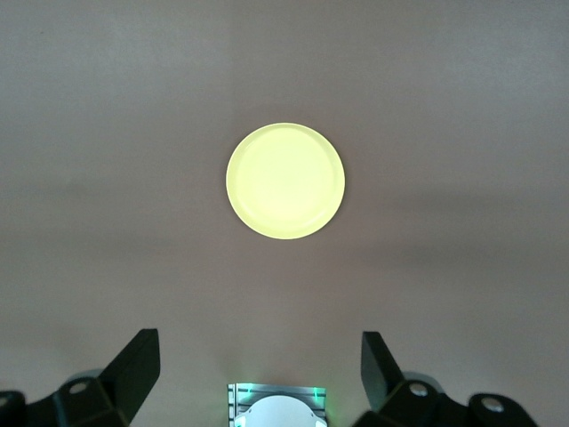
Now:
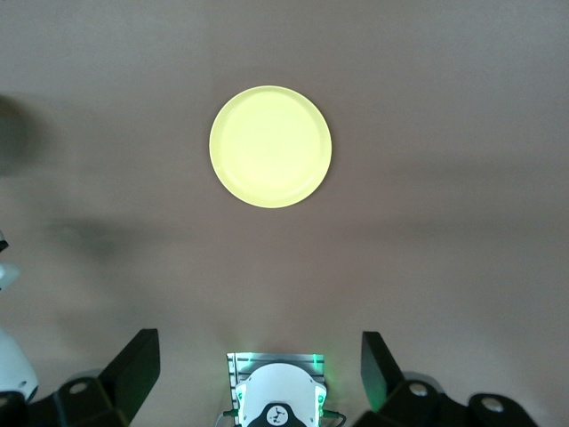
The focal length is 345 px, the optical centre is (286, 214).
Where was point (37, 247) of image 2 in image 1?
[45, 268]
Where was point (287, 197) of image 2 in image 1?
[300, 228]
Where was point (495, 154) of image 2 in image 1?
[500, 196]
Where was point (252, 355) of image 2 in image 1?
[253, 386]
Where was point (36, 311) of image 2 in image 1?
[37, 333]
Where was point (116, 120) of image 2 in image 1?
[137, 147]
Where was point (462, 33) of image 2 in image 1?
[471, 83]
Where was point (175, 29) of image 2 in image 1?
[201, 66]
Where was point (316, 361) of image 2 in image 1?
[317, 395]
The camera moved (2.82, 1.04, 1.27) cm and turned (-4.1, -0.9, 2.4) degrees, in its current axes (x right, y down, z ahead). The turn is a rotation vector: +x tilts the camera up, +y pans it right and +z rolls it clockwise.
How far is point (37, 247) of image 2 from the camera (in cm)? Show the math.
In image 1: (45, 268)
Lens distortion: small
Corrected for the turn = (45, 268) rotated by (4.1, 0.9, -2.4) degrees = (57, 252)
Shift in x = 57 − 37 = 20 px
Pixels from centre = 57 − 286 = -229 px
Depth = (focal length × move right − pixels from centre × move ahead) ÷ shift = (345 × 2.82 − (-229) × 1.27) ÷ 20 = (972.9 − (-290.83)) ÷ 20 = 1263.73 ÷ 20 = 63.2 cm
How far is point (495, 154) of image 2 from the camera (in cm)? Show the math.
In image 1: (500, 196)
Lens distortion: small
Corrected for the turn = (500, 196) rotated by (4.1, 0.9, -2.4) degrees = (508, 162)
Shift in x = 508 − 495 = 13 px
Pixels from centre = 508 − 286 = 222 px
Depth = (focal length × move right − pixels from centre × move ahead) ÷ shift = (345 × 2.82 − 222 × 1.27) ÷ 13 = (972.9 − 281.94) ÷ 13 = 690.96 ÷ 13 = 53.2 cm
